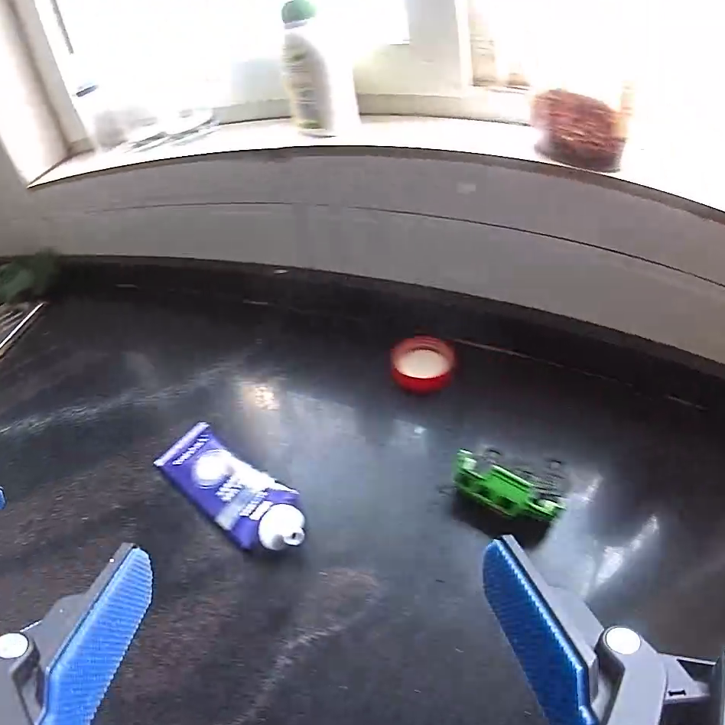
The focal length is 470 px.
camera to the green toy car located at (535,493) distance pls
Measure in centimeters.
Roughly 28 centimeters from the viewpoint.
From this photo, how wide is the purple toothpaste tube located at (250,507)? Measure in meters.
It measures about 0.05 meters.
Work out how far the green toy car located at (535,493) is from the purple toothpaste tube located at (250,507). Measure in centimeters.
Looks like 20 centimeters.
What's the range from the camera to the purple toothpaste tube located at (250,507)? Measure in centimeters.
Roughly 33 centimeters from the viewpoint.
